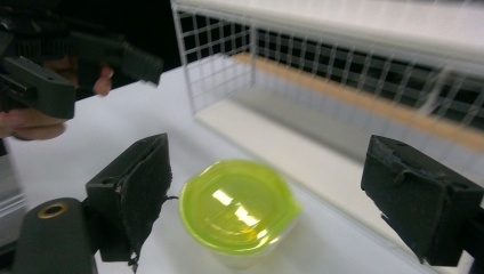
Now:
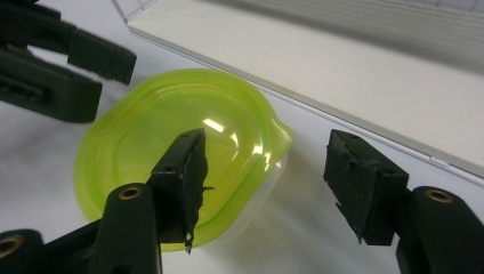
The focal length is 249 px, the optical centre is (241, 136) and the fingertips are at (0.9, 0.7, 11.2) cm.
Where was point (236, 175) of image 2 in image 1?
[261, 231]
